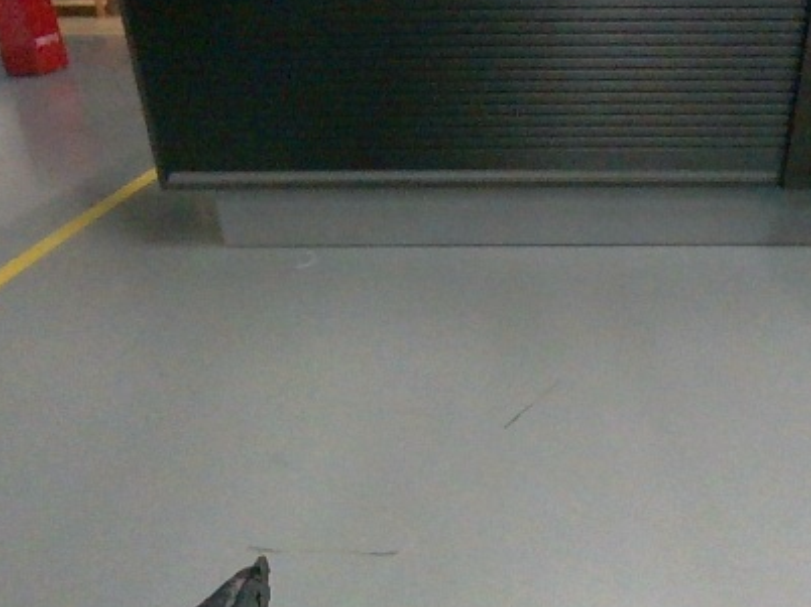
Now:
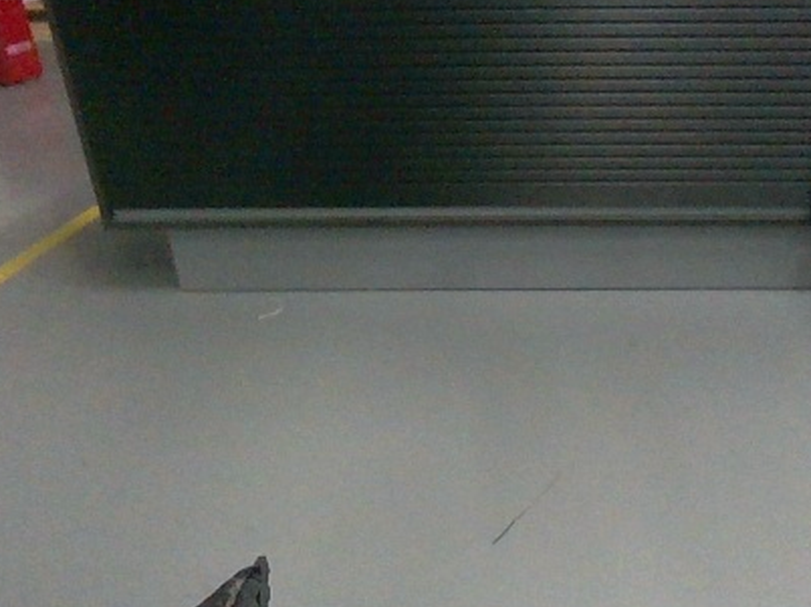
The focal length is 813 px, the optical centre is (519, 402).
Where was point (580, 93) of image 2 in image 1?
[578, 70]
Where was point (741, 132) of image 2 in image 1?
[718, 104]
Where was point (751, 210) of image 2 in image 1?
[727, 173]
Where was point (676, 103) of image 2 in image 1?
[661, 79]
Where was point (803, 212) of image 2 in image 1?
[771, 175]
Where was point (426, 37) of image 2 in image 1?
[445, 20]
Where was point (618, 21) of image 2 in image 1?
[611, 6]
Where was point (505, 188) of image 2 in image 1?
[512, 154]
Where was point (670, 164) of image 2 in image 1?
[657, 132]
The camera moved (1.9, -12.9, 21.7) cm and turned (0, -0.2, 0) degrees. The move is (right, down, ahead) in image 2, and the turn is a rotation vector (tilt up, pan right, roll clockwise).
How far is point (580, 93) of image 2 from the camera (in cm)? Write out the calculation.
In image 1: (578, 70)
Lens distortion: small
Corrected for the turn = (578, 70) rotated by (0, 0.2, 0) degrees = (581, 70)
Parallax in y = 70 - 93 = -23 px
Pixels from centre = 70 - 402 = -332 px
Depth = (focal length * move down - pixels from centre * move ahead) / parallax = (813 * (-12.9) - (-332) * 21.7) / (-23) = (-10487.7 - (-7204.4)) / (-23) = -3283.3 / (-23) = 142.8 cm
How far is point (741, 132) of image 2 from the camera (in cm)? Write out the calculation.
In image 1: (718, 104)
Lens distortion: small
Corrected for the turn = (718, 104) rotated by (0, 0.2, 0) degrees = (721, 104)
Parallax in y = 104 - 132 = -28 px
Pixels from centre = 104 - 402 = -298 px
Depth = (focal length * move down - pixels from centre * move ahead) / parallax = (813 * (-12.9) - (-298) * 21.7) / (-28) = (-10487.7 - (-6466.6)) / (-28) = -4021.1 / (-28) = 143.6 cm
